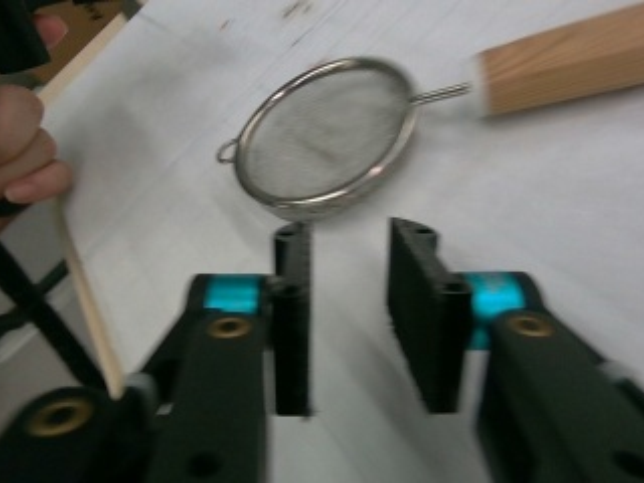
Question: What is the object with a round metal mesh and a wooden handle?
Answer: A mesh strainer.

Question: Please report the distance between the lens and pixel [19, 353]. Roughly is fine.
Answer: ~121 centimetres

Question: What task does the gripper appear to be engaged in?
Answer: The gripper appears to be approaching a strainer on the table, possibly to pick it up.

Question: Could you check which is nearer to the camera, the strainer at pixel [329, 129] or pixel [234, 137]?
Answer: the strainer at pixel [329, 129]

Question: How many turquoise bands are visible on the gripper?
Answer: There are two turquoise bands visible on the gripper.

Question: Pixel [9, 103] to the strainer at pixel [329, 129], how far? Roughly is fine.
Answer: ~15 centimetres

